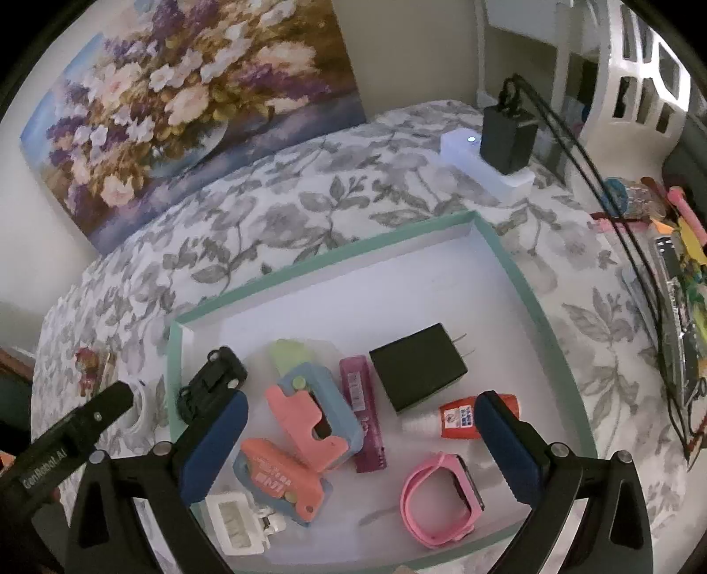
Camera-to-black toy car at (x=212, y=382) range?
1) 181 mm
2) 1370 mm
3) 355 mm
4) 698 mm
1
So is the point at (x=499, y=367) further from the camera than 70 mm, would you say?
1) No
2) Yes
2
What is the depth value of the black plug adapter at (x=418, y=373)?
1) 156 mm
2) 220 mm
1
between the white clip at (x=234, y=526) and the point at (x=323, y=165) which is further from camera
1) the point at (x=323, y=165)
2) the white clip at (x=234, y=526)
1
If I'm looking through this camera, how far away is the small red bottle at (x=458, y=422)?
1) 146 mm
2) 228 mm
1
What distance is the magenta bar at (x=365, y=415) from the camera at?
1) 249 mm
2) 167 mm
2
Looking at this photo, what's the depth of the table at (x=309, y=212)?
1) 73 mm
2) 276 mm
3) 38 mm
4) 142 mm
2
